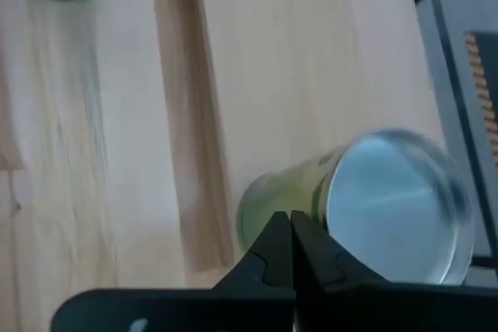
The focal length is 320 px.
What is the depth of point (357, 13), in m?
0.26
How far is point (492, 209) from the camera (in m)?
1.59
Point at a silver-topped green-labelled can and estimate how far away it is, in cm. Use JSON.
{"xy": [379, 190], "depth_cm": 12.5}
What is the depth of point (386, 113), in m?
0.25
